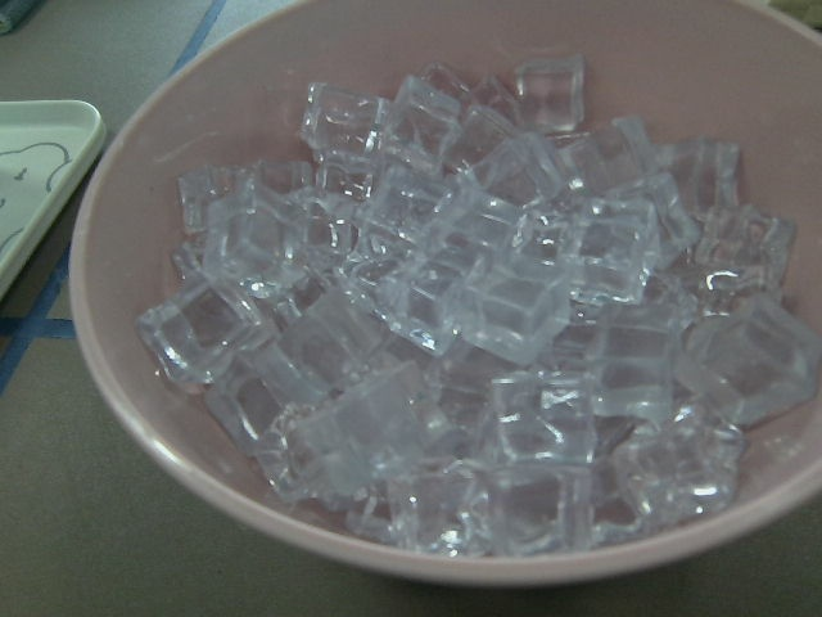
> What's the actual width across the ice at pixel (549, 82)?
A. 5.0 cm
B. 2.3 cm
C. 10.6 cm
B
